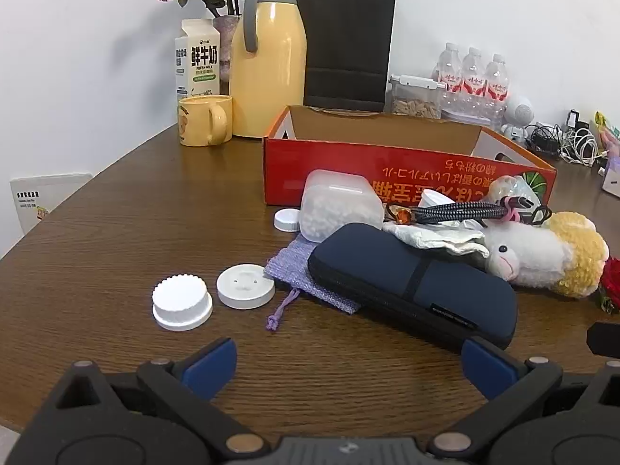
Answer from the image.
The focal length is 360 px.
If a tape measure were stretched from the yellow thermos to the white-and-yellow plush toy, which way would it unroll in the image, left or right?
right
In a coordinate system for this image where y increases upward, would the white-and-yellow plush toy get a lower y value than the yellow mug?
yes
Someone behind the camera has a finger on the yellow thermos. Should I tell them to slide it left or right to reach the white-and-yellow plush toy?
right
